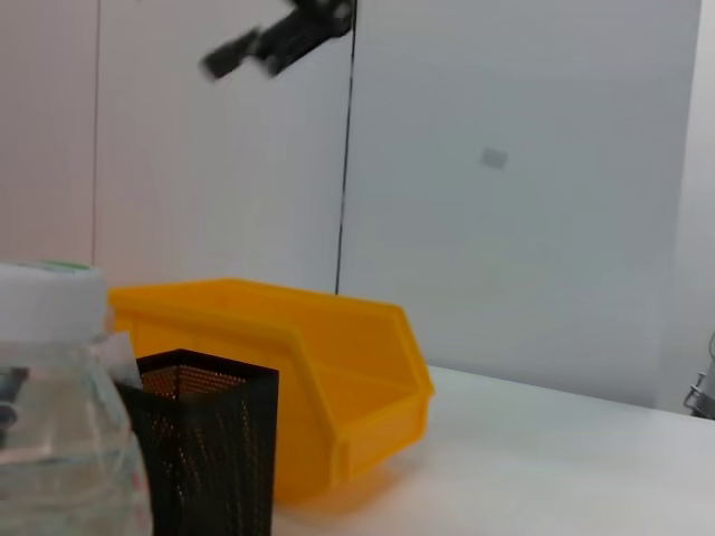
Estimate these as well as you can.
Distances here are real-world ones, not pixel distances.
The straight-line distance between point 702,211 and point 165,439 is 223.1 centimetres.
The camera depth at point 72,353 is 17.5 centimetres.
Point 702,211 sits 216.6 centimetres from the camera.
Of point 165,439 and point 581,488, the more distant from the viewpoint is point 581,488.
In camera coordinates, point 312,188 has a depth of 82.9 centimetres.
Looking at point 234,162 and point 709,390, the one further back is point 709,390.
